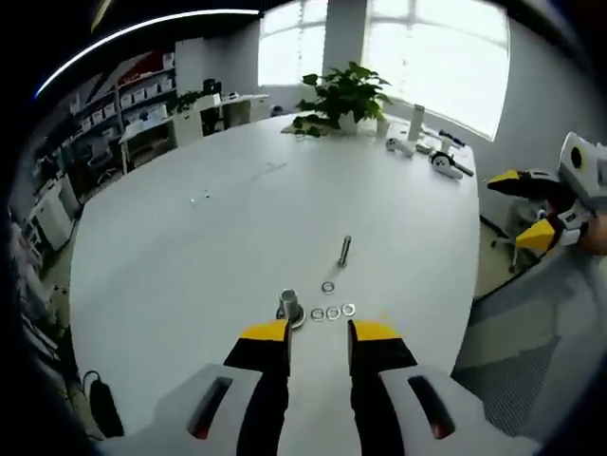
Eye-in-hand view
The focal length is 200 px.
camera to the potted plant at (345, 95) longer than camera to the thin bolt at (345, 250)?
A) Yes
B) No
A)
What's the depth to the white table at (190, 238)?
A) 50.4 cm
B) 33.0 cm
B)
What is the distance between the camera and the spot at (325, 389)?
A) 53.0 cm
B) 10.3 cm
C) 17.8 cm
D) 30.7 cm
C)
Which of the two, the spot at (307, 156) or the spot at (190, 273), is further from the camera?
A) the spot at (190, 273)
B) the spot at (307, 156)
B)
